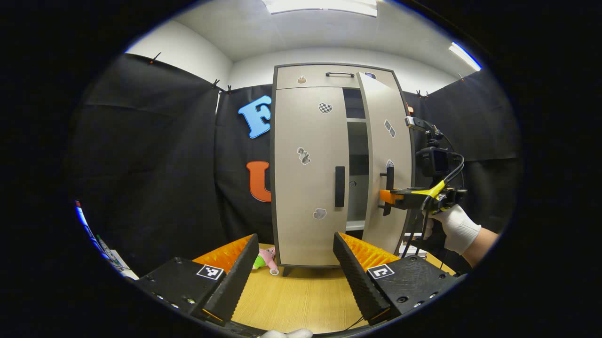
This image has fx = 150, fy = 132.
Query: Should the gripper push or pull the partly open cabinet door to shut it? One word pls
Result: Push
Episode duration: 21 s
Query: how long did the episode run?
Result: The episode ran for 21 s.
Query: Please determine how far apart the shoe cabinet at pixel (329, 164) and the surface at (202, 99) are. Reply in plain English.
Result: Best guess: 1.033 m.
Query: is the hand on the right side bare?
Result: No, it's wearing a white glove.
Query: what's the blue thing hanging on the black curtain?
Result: It's a big blue letter F.
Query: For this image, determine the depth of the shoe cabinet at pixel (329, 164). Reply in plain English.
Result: Around 0.498 m.
